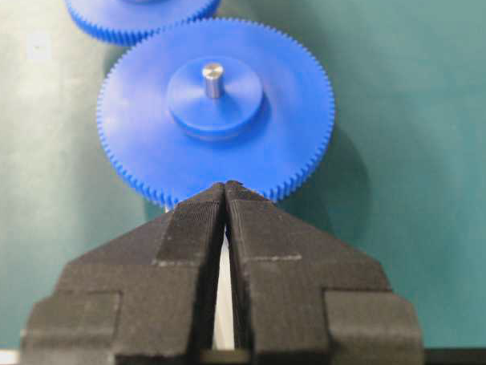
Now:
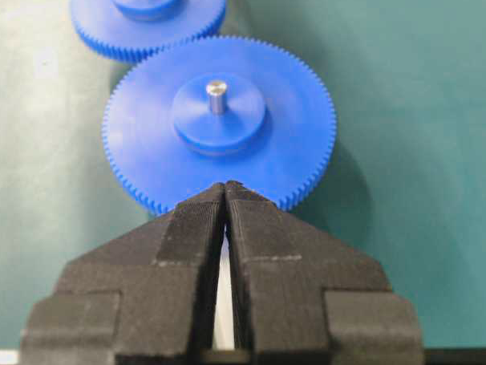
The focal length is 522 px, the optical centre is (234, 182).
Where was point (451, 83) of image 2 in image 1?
[452, 65]
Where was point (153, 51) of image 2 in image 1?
[148, 34]
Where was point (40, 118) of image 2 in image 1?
[33, 103]
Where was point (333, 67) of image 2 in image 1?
[332, 50]
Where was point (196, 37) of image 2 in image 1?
[191, 19]
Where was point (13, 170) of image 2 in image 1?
[6, 156]
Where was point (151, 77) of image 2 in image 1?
[145, 60]
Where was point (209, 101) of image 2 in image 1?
[205, 85]
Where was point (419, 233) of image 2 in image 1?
[419, 219]
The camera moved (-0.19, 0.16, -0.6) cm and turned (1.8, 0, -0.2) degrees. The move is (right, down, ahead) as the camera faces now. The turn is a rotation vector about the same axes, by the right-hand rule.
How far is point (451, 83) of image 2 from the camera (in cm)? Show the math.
In image 1: (452, 65)
Lens distortion: small
Without the rotation = (452, 65) rotated by (-1.8, 0, 0.2) degrees = (451, 83)
Parallax in x = 451 - 451 = 0 px, too small to triangulate
Depth ≈ 41.2 cm
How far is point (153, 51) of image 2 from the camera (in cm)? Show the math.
In image 1: (148, 34)
Lens distortion: small
Without the rotation = (148, 34) rotated by (-1.8, 0, 0.2) degrees = (149, 51)
Parallax in x = 149 - 153 = -4 px, too small to triangulate
Depth ≈ 37.0 cm
